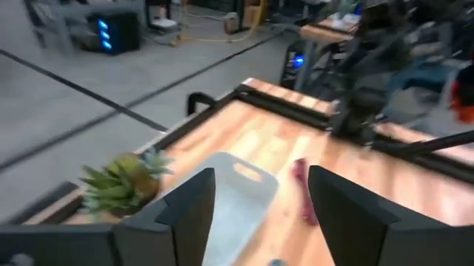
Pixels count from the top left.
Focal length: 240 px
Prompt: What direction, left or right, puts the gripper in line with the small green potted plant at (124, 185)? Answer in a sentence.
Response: From the hand's current position, the small green potted plant at (124, 185) is to the left.

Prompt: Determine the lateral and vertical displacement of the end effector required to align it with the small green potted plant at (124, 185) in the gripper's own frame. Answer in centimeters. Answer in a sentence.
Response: The sideways and vertical offset from the gripper's axis to the small green potted plant at (124, 185) is 17.8 cm to the left and 13.2 cm down.

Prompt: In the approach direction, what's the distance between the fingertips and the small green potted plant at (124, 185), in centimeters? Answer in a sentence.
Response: Along the gripper's pointing direction, the small green potted plant at (124, 185) lies ahead of the fingertips by 20.4 cm.

